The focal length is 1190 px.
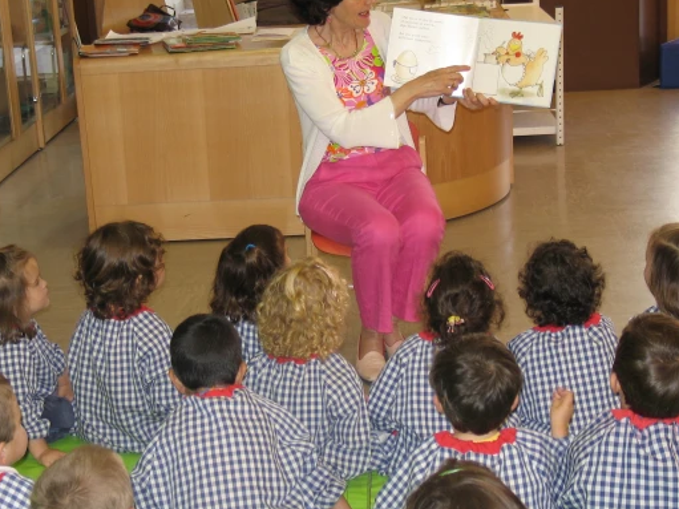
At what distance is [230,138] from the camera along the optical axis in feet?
15.8

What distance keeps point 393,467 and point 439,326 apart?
381mm

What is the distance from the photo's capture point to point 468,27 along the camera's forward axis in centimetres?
347

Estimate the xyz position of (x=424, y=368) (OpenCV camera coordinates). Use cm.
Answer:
(19, 26, 271)

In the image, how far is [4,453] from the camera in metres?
2.18

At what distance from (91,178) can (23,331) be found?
1935 mm

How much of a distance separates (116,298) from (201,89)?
1.95 m

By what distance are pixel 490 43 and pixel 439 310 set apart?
1112mm

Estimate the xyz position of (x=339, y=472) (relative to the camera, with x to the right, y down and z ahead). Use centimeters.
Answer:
(0, 52, 286)

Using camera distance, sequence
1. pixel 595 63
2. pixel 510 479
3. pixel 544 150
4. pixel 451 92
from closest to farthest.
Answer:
pixel 510 479 < pixel 451 92 < pixel 544 150 < pixel 595 63

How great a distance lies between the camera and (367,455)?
2.86 metres

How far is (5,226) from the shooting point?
523cm

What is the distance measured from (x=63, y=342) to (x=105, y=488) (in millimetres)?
2146

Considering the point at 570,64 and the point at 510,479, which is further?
the point at 570,64

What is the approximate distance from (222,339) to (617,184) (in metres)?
3.44

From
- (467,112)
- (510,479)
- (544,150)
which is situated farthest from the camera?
(544,150)

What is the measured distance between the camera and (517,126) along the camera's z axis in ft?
20.3

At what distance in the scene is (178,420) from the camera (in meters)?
2.35

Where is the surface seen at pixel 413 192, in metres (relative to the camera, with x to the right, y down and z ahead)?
(0.22, -0.19, 3.55)

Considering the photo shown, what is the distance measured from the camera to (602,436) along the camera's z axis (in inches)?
87.2

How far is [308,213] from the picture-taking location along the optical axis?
361 cm

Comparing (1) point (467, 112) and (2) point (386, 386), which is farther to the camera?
(1) point (467, 112)

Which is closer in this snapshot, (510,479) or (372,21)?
(510,479)
